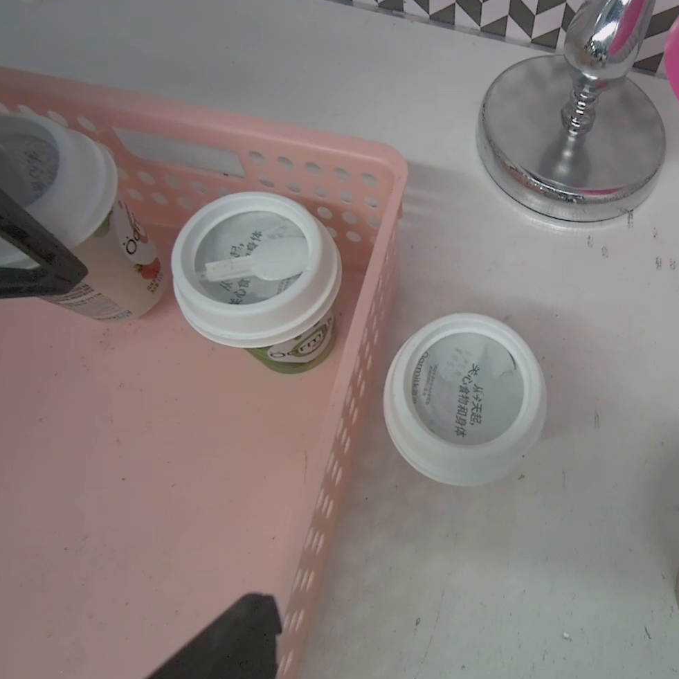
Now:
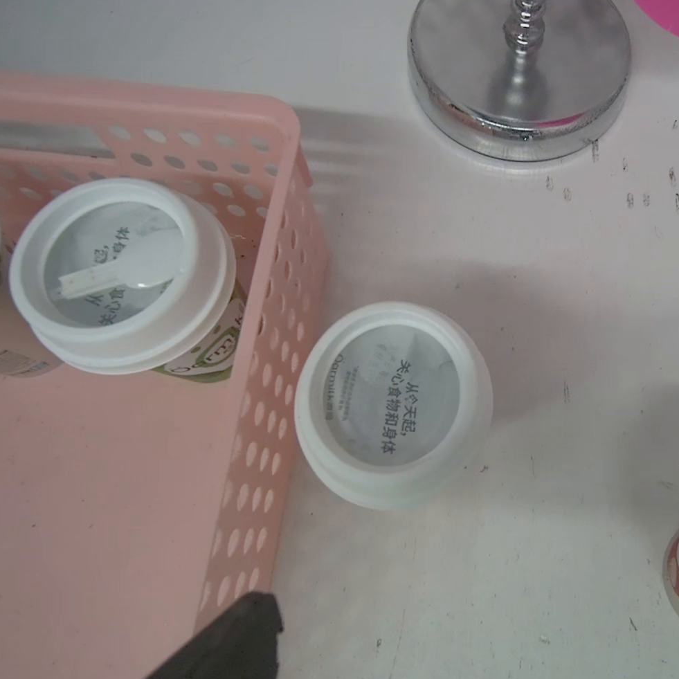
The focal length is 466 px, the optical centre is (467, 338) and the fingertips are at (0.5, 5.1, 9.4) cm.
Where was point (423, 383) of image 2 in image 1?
[487, 386]
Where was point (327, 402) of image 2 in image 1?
[413, 388]
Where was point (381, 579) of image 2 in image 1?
[424, 564]
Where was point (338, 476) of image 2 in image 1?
[420, 448]
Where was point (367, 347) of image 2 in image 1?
[446, 349]
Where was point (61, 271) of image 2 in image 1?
[206, 259]
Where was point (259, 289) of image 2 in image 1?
[369, 293]
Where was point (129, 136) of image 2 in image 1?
[262, 161]
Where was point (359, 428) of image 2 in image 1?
[438, 412]
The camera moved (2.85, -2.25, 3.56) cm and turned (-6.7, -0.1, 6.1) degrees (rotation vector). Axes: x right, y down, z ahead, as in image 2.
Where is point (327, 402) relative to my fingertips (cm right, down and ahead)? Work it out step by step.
In image 1: (413, 388)
Lens distortion: small
With the camera's turn undone = (413, 388) rotated by (6.7, 0.1, -6.1) degrees = (417, 339)
Disparity in x = 417 − 327 = 90 px
Pixels from centre = 417 − 467 = -50 px
Depth = (focal length × move right − pixels from centre × move ahead) / disparity = (466 × 2.85 − (-50) × 3.56) / 90 = (1328.1 − (-178)) / 90 = 1506.1 / 90 = 16.7 cm
Right of the camera = (x − centre x) × depth / focal length = (327 − 467) × 16.7 / 466 = -5.0 cm
Down from the camera = (y − centre y) × depth / focal length = (402 − 338) × 16.7 / 466 = 2.3 cm
From the fingertips = (right, down, depth) − fingertips = (-5.0, 2.3, 16.7) − (0.5, 5.1, 9.4) = (-5.5, -2.8, 7.3) cm
Is that point where the fingertips would close? no
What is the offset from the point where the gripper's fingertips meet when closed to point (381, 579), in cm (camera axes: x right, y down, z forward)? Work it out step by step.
In image 1: (424, 564)
Lens distortion: small
With the camera's turn undone = (424, 564) rotated by (6.7, 0.1, -6.1) degrees = (447, 503)
Disparity in y = 503 − 579 = -76 px
Pixels from centre = 503 − 338 = 165 px
Depth = (focal length × move down − pixels from centre × move ahead) / disparity = (466 × (-2.25) − 165 × 3.56) / (-76) = (-1048.5 − 587.4) / (-76) = -1635.9 / (-76) = 21.5 cm
Right of the camera ≈ -4.0 cm
Down from the camera ≈ 10.5 cm
From the fingertips = (right, down, depth) − fingertips = (-4.0, 10.5, 21.5) − (0.5, 5.1, 9.4) = (-4.5, 5.4, 12.1) cm
Is that point where the fingertips would close? no
